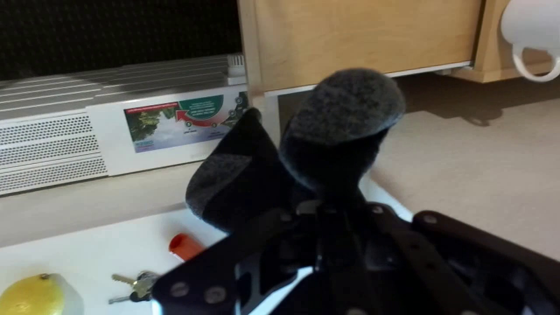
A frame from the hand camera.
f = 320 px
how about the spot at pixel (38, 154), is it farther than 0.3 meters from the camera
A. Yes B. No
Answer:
A.
